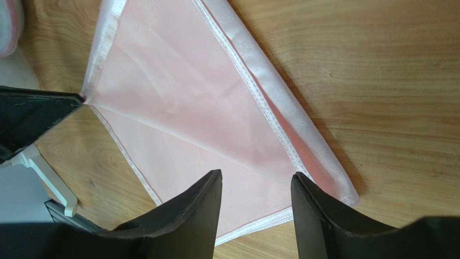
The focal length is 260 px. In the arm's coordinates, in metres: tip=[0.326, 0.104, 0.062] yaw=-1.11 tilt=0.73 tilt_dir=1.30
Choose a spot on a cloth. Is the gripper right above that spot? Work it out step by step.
Cloth: pixel (197, 108)
Going straight down, the gripper lands at: (292, 147)
Error right in the picture ≈ -0.092 m
Error up in the picture ≈ 0.014 m
Picture right, in the arm's axes = (cos(yaw), sin(yaw)) = (cos(-1.11), sin(-1.11)) = (0.445, -0.896)
Picture up, in the arm's axes = (-sin(yaw), cos(yaw)) = (0.896, 0.445)
Move = error right × picture right + error up × picture up = -0.092 × (0.445, -0.896) + 0.014 × (0.896, 0.445) = (-0.028, 0.089) m
New position = tip + move = (0.326, 0.104) + (-0.028, 0.089) = (0.298, 0.193) m
Length of the move = √((-0.028)² + 0.089²) = 0.093 m
Lined up (within 0.02 m)? 0.093 ≥ 0.02, so no
